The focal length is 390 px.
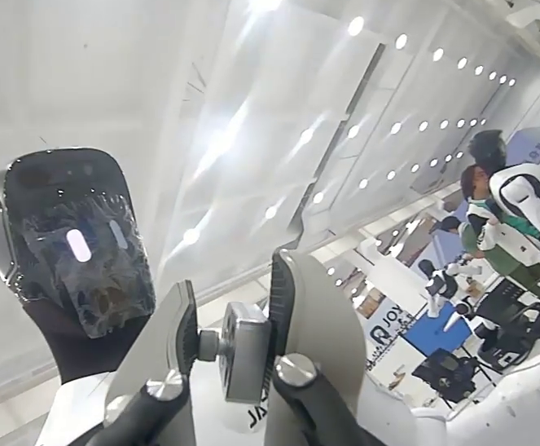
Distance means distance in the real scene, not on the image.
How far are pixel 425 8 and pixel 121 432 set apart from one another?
26.444 feet

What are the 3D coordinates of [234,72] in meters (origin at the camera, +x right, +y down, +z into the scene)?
(-0.398, -1.776, 4.889)

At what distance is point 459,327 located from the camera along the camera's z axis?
4666 millimetres

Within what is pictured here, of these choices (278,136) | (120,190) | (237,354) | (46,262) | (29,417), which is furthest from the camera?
(278,136)

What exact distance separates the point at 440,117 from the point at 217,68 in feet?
18.95

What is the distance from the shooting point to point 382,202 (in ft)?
29.98

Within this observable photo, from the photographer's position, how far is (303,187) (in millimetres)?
7220

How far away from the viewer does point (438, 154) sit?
30.142ft

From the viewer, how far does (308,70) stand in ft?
19.01

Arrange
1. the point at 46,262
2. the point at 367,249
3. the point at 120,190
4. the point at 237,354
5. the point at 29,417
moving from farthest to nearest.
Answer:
1. the point at 367,249
2. the point at 29,417
3. the point at 120,190
4. the point at 46,262
5. the point at 237,354

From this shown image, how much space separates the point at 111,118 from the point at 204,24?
140.0 centimetres

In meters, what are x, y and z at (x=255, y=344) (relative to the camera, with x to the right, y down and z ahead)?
(-0.003, 0.035, 0.111)

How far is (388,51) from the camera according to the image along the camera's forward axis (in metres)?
6.84

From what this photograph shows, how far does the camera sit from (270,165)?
20.512 ft

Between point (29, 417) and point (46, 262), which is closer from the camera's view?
point (46, 262)

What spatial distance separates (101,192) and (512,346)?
4.83 m

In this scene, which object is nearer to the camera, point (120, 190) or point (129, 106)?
point (120, 190)

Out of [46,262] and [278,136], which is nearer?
[46,262]

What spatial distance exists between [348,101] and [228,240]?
2933 millimetres

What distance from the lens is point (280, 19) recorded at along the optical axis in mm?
5014

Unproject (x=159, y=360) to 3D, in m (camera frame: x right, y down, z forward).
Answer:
(-0.027, 0.034, 0.093)

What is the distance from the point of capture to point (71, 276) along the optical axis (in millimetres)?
390

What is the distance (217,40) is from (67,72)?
1.73 m
